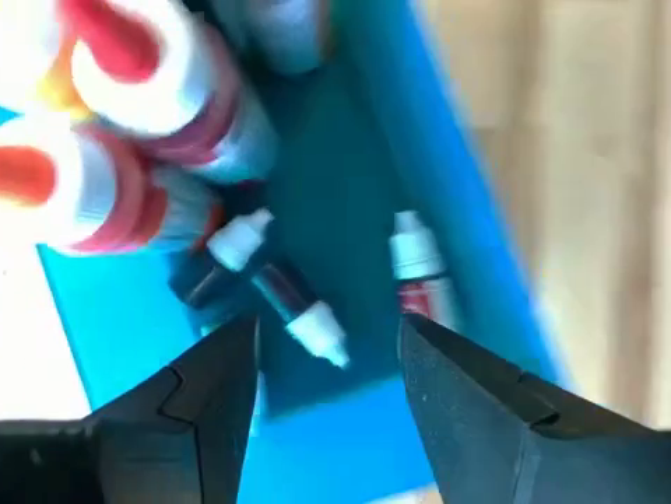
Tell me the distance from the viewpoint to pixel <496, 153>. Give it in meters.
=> Around 0.181 m
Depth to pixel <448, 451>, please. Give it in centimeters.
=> Around 8.4 cm
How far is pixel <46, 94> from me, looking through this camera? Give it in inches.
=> Around 3.8 in
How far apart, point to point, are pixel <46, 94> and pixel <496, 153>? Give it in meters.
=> Around 0.152 m
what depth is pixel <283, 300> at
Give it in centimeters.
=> Around 16.4 cm
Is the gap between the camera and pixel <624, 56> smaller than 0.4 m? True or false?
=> True
